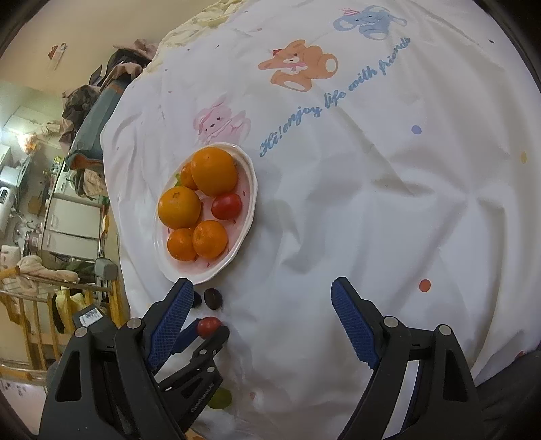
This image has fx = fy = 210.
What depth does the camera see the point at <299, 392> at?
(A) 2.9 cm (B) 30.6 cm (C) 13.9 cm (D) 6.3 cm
(C)
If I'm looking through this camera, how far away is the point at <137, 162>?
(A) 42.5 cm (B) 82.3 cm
(A)
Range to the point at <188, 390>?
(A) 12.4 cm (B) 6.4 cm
(A)
